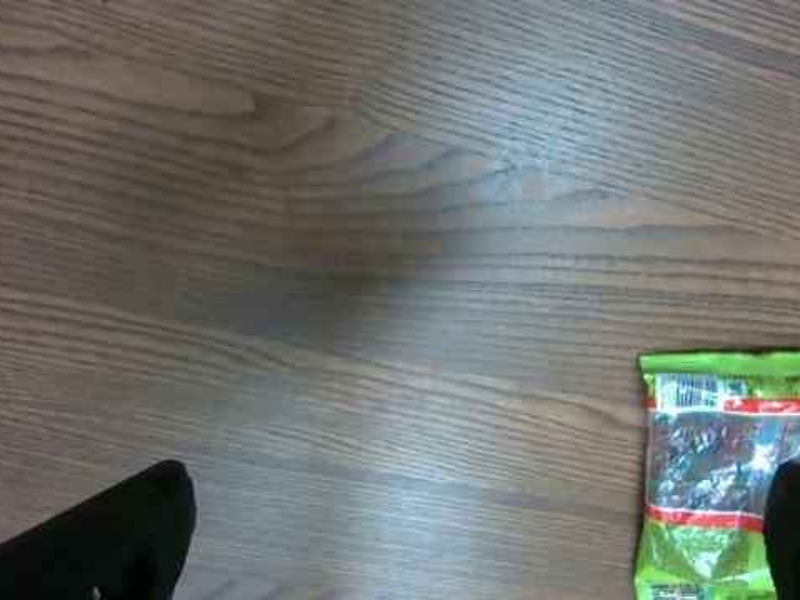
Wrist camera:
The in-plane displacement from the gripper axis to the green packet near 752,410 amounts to 7 in right and 5 in down.
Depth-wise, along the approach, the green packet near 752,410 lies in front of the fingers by 8 in.
